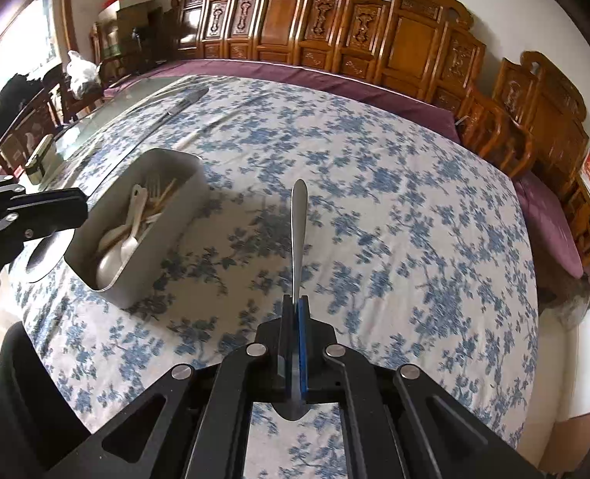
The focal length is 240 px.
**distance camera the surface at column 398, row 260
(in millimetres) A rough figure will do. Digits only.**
273

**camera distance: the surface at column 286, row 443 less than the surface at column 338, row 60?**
yes

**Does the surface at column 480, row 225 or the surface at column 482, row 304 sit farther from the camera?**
surface at column 480, row 225

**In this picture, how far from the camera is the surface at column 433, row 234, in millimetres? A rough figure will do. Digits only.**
300

